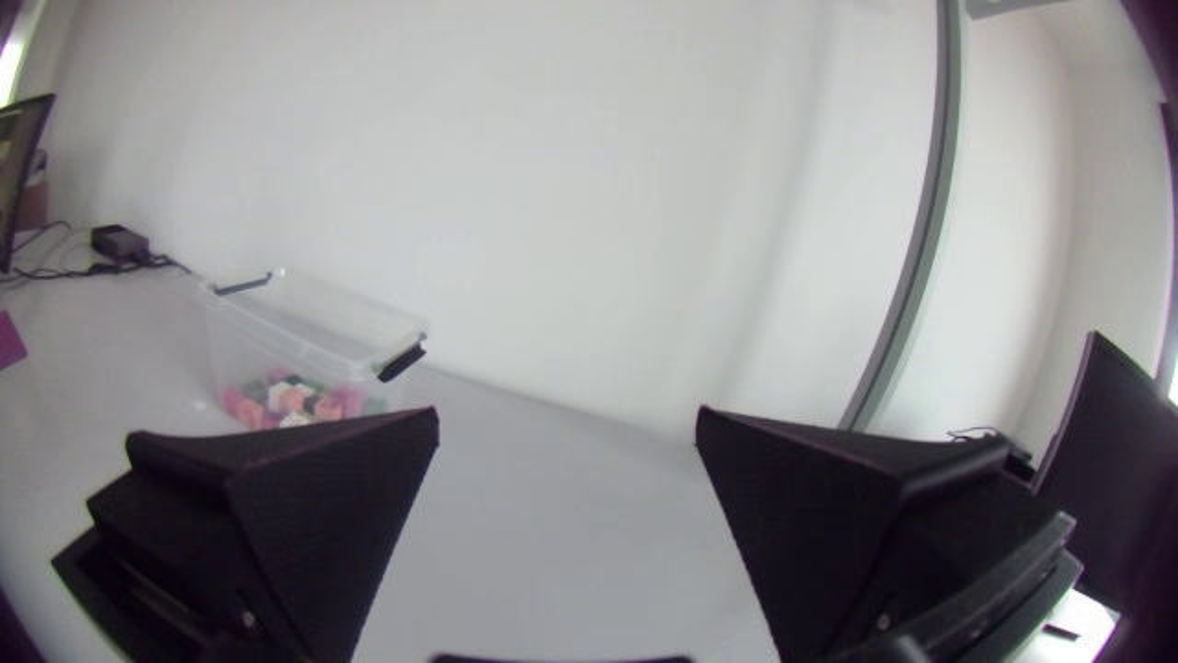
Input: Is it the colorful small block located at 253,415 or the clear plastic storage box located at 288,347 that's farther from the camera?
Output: The colorful small block
